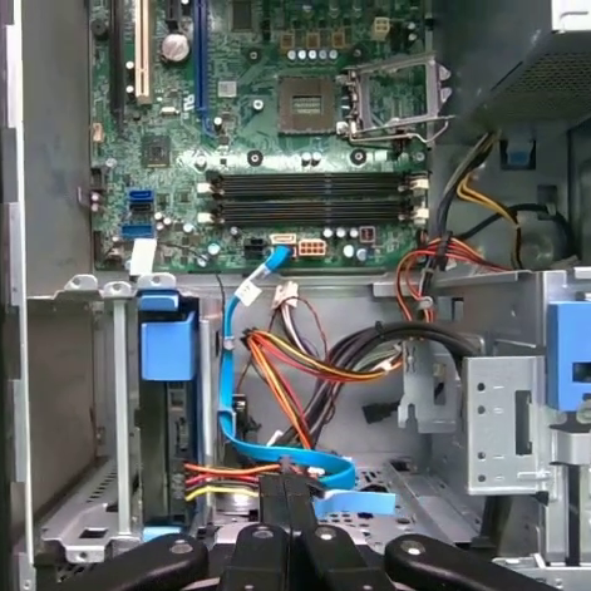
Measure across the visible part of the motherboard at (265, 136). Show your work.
True size ≈ 24.2 cm
Edges: (90, 136), (428, 136)
Size in pixels = 428 - 90 = 338 px
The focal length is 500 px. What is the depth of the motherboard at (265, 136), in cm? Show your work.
Depth = focal length * true size / size in pixels = 500 * 24.2 / 338 = 35.8 cm
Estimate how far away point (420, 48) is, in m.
0.356
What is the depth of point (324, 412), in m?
0.314
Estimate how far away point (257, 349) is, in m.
0.316
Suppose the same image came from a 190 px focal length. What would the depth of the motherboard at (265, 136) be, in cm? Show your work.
Depth = focal length * true size / size in pixels = 190 * 24.2 / 338 = 13.6 cm
